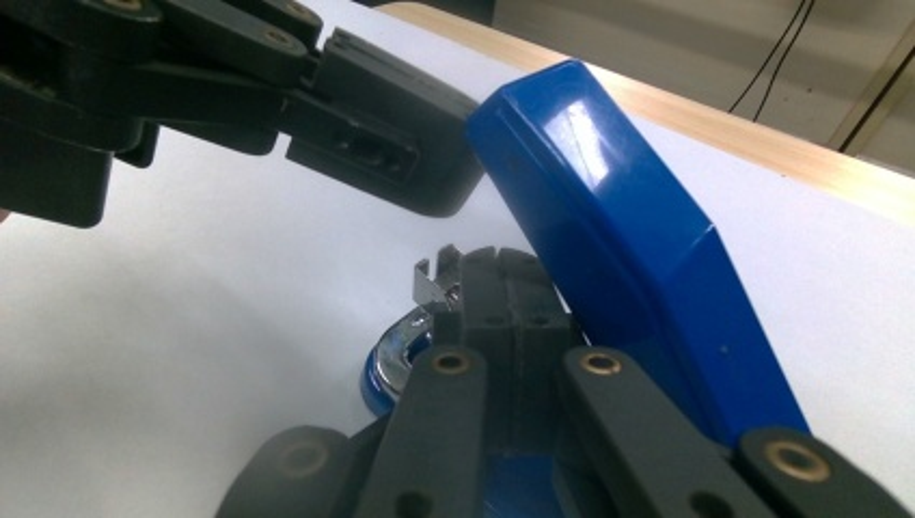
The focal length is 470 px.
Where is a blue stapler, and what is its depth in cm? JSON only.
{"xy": [616, 249], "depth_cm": 6.9}
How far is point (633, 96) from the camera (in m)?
0.349
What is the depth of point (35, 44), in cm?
5.8
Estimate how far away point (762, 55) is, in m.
1.098
